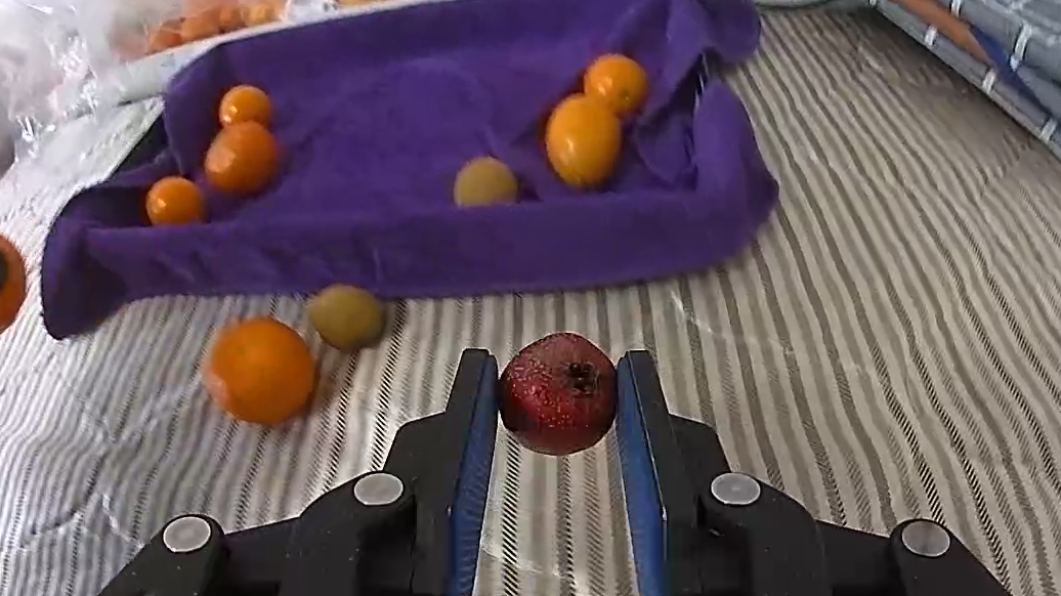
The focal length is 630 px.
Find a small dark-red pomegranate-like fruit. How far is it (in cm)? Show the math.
Position in the image: (557, 406)
Edge pixels: (558, 332), (558, 456)
Size in pixels = 456 − 332 = 124 px
True size ≈ 2.3 cm
Distance from the camera = focal length × true size ÷ size in pixels = 630 × 2.3 ÷ 124 = 11.7 cm
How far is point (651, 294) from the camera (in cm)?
23.4
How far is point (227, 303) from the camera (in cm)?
26.1
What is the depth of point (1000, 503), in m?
0.144
